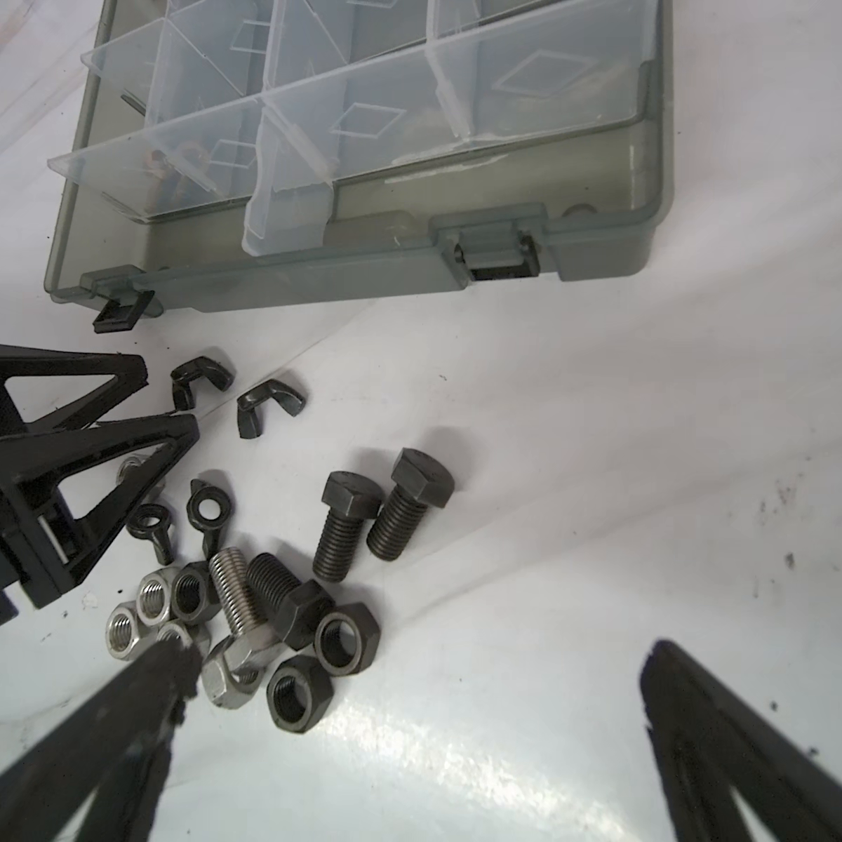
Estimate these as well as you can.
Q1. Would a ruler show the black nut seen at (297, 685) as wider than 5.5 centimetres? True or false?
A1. False.

